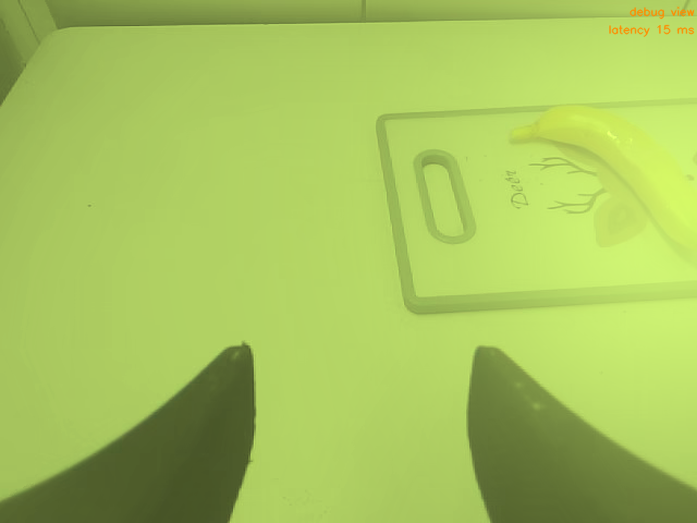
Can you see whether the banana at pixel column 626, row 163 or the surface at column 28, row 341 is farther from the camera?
banana at pixel column 626, row 163

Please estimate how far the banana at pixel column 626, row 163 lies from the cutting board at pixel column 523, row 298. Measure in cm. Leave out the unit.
16.2

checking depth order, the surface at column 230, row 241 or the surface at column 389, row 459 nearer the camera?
surface at column 389, row 459

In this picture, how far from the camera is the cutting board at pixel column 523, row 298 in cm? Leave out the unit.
39.2

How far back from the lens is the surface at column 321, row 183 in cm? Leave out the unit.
47.7

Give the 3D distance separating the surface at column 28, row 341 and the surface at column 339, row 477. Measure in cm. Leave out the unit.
23.6

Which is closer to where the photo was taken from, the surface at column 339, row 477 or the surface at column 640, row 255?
surface at column 339, row 477

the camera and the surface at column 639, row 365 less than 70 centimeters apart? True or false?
true

